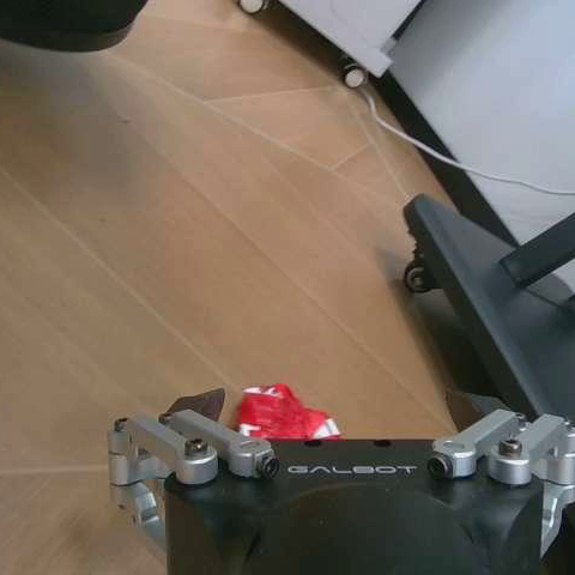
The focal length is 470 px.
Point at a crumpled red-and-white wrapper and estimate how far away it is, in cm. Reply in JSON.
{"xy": [284, 415], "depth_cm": 27.6}
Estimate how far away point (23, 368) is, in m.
0.212
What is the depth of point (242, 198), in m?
0.438
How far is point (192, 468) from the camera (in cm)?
11.9
